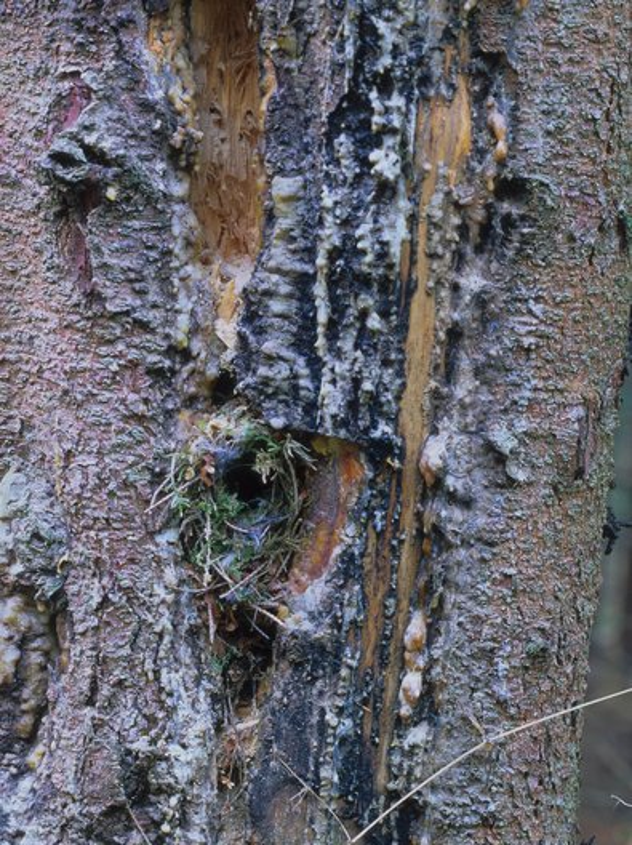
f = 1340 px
Prompt: The thin twig at 316,797: how long?
Response: 6.8 cm.

